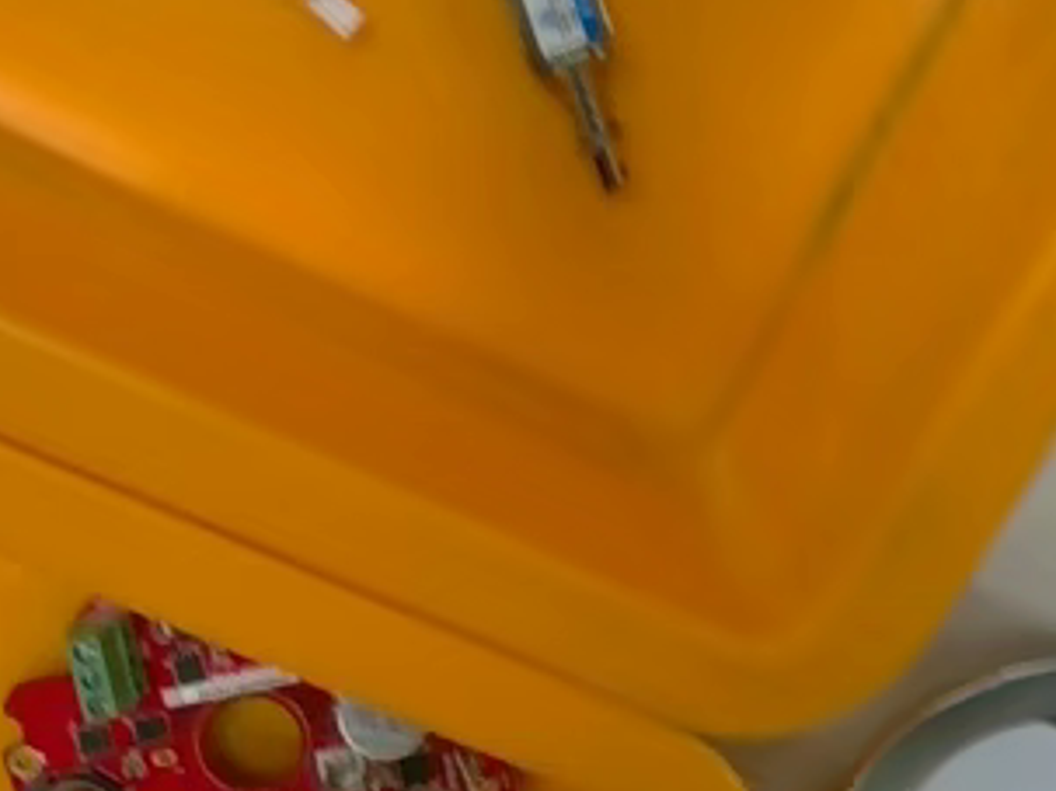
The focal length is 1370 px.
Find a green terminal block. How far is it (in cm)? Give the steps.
Pixel: (106, 667)
Edge pixels: (91, 616), (120, 716)
Size in the image = √((120 - 91)² + (716 - 616)²) = 104 px
True size ≈ 1.9 cm
Distance = focal length × true size / size in the image = 1370 × 1.9 / 104 = 25.0 cm
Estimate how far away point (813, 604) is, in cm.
19.1
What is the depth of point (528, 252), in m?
0.237
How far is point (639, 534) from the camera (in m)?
0.208
